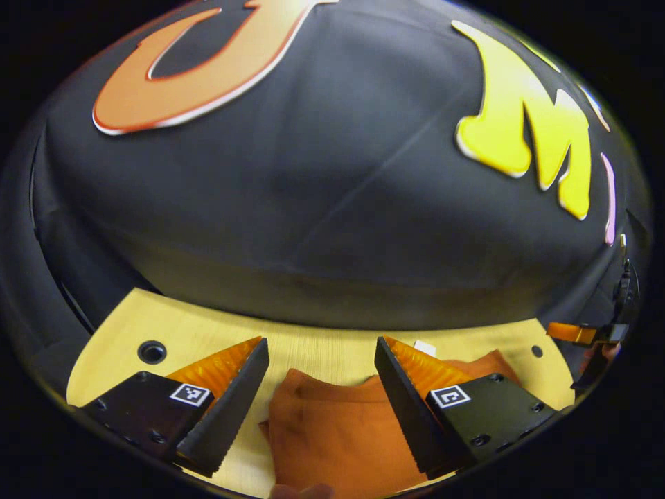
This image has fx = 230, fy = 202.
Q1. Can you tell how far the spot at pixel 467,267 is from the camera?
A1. 27.9 centimetres

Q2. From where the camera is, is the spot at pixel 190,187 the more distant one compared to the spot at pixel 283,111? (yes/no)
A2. yes

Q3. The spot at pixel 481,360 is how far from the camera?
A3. 31.8 centimetres

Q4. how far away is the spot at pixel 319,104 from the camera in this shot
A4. 16.9 centimetres

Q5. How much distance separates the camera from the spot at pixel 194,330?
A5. 29.5 centimetres

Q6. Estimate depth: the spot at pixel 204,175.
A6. 19.3 centimetres

